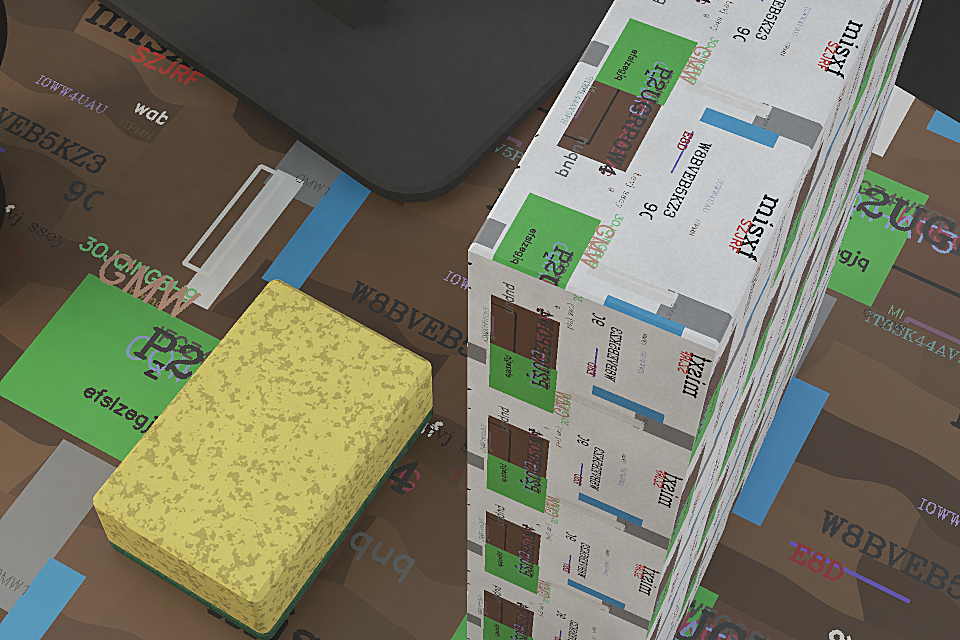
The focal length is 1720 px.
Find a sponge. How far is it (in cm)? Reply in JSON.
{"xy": [267, 457], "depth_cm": 59.4}
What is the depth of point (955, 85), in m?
0.551
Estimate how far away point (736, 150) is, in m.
0.353
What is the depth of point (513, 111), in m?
0.709
